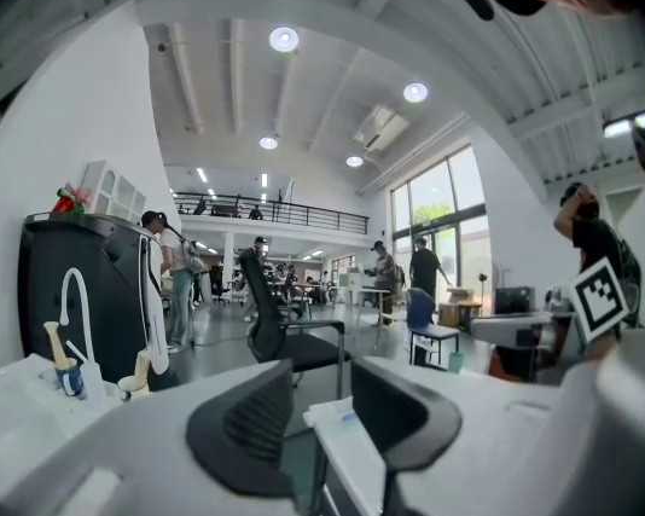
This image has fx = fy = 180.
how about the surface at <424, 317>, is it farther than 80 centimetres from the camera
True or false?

true

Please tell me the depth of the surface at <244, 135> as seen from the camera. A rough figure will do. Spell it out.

five hundred eleven centimetres

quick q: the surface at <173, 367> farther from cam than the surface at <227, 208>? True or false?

false

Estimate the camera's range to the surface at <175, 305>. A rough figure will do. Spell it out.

one hundred forty-six centimetres

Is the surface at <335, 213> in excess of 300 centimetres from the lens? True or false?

true

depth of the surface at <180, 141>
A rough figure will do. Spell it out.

four hundred thirty-eight centimetres

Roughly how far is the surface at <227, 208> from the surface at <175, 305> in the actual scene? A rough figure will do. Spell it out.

four hundred sixty-seven centimetres

